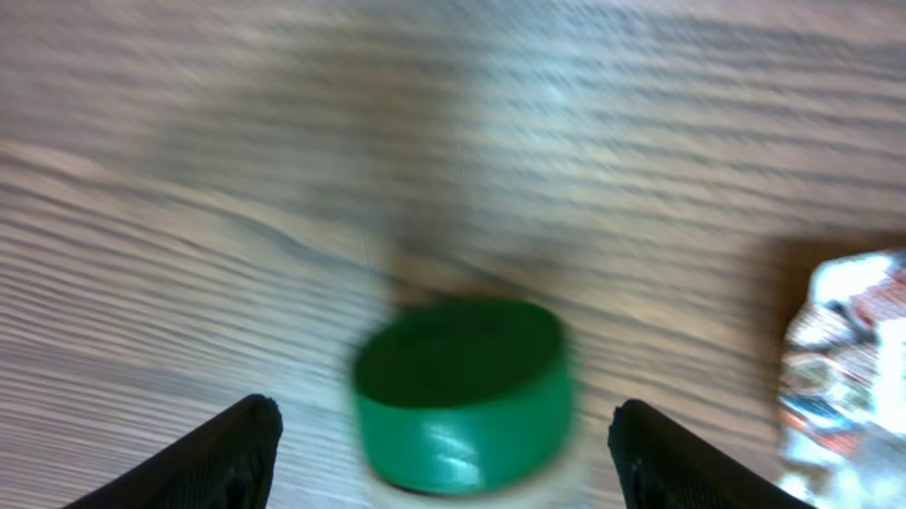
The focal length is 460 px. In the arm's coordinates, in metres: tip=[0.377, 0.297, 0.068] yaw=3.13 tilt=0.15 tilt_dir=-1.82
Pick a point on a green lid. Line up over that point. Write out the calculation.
Green lid: at (496, 412)
Where the gripper would land: (442, 302)
Offset right in the picture ~ 0.013 m
Offset up in the picture ~ -0.012 m
Picture right, in the arm's axes = (cos(yaw), sin(yaw)) = (cos(3.13), sin(3.13)) = (-1.000, 0.012)
Picture up, in the arm's axes = (-sin(yaw), cos(yaw)) = (-0.012, -1.000)
Move = offset right * picture right + offset up * picture up = 0.013 * (-1.000, 0.012) + (-0.012) * (-0.012, -1.000) = (-0.013, 0.012) m
Goal = tip + move = (0.377, 0.297) + (-0.013, 0.012) = (0.364, 0.309) m
Length of the move = sqrt((-0.013)**2 + 0.012**2) = 0.018 m
Lined up before moving (within 0.02 m)? 0.018 < 0.02, so yes
